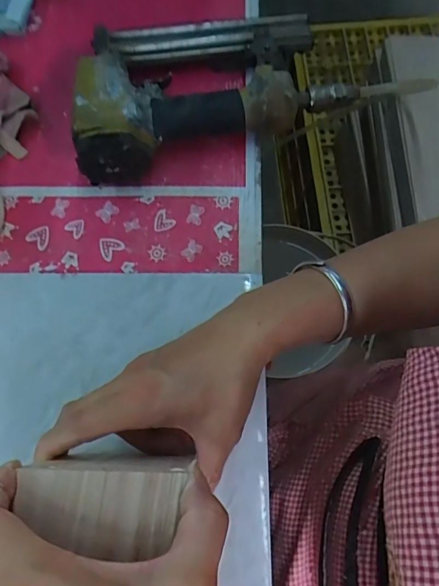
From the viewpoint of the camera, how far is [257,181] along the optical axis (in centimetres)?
40.1

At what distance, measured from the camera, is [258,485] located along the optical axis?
331 mm

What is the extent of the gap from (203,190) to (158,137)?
0.198 feet

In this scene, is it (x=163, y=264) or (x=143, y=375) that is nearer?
(x=143, y=375)

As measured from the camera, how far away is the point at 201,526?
0.195 m

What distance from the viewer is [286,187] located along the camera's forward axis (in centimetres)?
107.0

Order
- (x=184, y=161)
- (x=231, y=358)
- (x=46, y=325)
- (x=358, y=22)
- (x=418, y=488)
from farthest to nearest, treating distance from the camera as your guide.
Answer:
(x=358, y=22)
(x=184, y=161)
(x=46, y=325)
(x=231, y=358)
(x=418, y=488)

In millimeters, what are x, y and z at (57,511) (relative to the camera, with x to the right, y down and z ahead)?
(-81, 109, 215)

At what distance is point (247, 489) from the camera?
330mm

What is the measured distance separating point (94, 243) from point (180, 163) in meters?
0.107

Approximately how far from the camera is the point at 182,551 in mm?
188

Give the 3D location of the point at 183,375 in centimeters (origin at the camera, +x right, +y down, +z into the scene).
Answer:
(-2.3, 5.1, 26.7)

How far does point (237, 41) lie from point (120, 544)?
42.2cm

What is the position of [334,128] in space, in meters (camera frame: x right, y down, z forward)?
(0.226, -0.322, 0.845)

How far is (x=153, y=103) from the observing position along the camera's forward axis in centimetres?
37.5

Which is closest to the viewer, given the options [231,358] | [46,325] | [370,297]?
[231,358]

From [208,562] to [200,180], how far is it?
0.314 metres

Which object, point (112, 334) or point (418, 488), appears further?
point (112, 334)

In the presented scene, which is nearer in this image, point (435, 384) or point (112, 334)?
point (435, 384)

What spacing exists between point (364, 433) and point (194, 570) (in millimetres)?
209

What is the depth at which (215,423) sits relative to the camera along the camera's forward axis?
0.885ft

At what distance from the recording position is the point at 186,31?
41.2cm

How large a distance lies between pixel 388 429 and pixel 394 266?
0.133 metres
